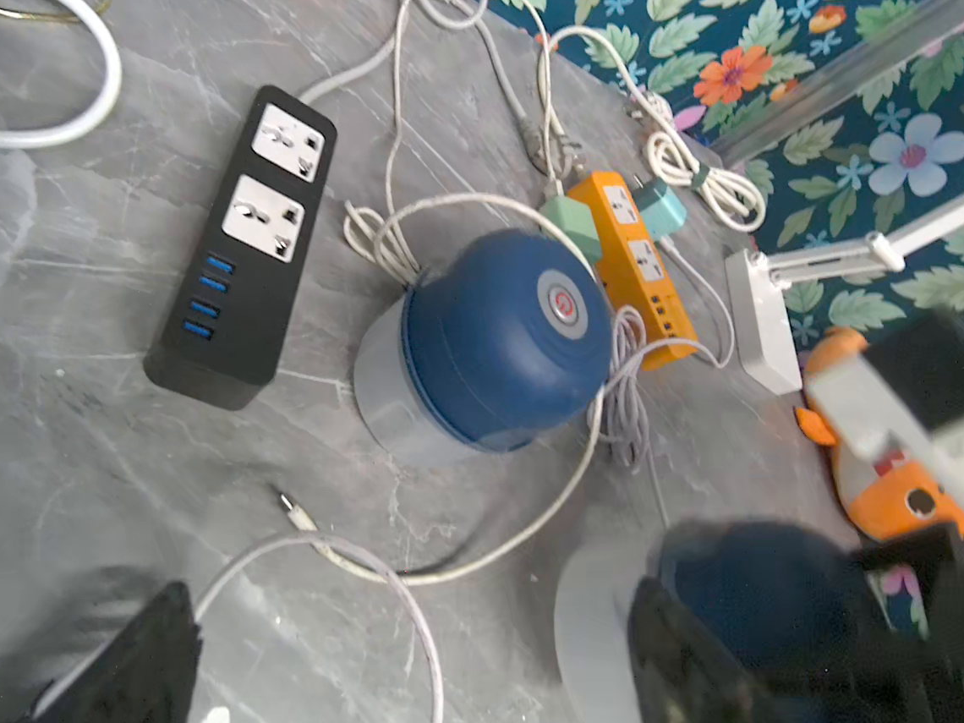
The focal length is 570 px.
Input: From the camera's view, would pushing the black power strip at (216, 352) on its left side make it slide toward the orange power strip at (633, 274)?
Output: yes
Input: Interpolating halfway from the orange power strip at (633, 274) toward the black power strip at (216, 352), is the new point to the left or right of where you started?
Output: left
